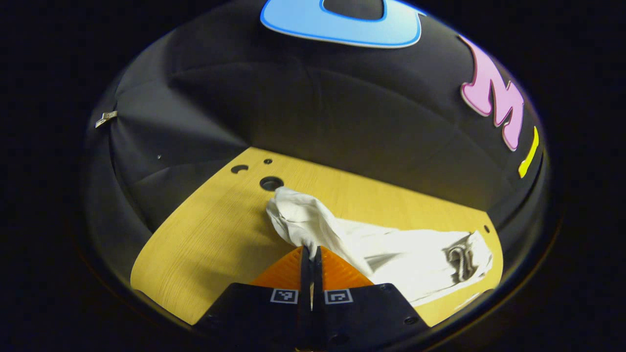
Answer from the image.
Checking: how far is the trousers seen at (x=391, y=253) from my camera right now? 21.6 cm.
Checking: how far is the point at (x=282, y=113) from my camera right now? 30.0 cm.
Checking: how far is the point at (x=294, y=220) from my camera right now? 17.6 cm.
Checking: how far is the point at (x=251, y=75) from my camera right now? 22.4 cm.
Checking: how far is the point at (x=364, y=189) from my camera right now? 38.3 cm.
Checking: how far is the point at (x=345, y=182) from my camera right now? 39.4 cm.
Tell me the distance between the trousers seen at (x=391, y=253) and the point at (x=251, y=75). 45.6 cm.
What is the direct line distance between the point at (x=345, y=182) and the point at (x=406, y=212)? 18.5 cm.
